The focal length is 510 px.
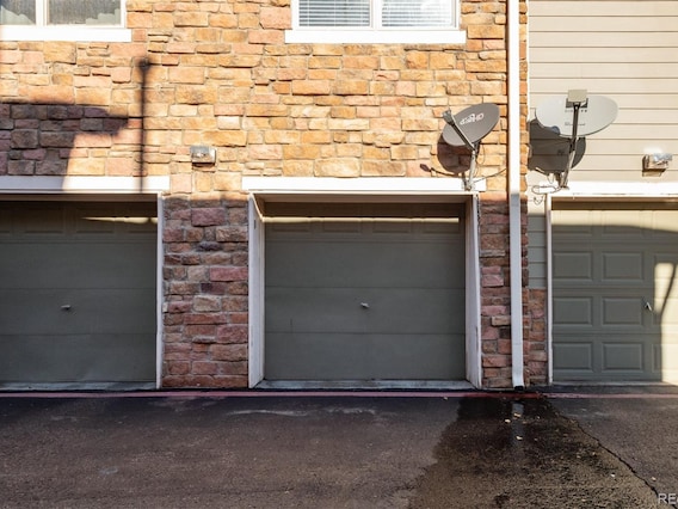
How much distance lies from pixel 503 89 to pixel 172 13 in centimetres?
385

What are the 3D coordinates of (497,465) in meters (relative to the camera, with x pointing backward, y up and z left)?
(-3.76, -1.57, -1.18)

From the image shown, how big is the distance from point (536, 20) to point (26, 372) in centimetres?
743

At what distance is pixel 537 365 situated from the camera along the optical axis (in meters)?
5.91

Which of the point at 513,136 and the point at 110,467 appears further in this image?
the point at 513,136

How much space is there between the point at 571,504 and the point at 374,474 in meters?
1.29

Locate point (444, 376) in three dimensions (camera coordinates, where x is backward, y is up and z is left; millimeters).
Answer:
(-6099, -1478, -1277)

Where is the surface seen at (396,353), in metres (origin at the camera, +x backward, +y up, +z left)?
(-6.13, -1.19, -0.70)

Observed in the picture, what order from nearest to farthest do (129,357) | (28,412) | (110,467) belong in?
(110,467) < (28,412) < (129,357)

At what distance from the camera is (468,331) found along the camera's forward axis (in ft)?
19.8

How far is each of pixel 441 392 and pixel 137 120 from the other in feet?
15.0

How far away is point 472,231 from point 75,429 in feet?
14.7

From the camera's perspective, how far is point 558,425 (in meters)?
4.59

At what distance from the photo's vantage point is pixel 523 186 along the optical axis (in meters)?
5.72

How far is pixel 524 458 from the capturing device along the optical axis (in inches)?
153

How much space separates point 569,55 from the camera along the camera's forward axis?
6.02 m

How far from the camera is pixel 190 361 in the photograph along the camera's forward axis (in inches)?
228

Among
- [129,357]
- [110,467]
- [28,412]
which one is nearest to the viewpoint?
[110,467]

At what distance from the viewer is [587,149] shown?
600cm

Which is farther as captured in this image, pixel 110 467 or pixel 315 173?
pixel 315 173

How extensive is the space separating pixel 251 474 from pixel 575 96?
16.0 feet

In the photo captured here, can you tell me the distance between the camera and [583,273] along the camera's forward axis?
6.15 m
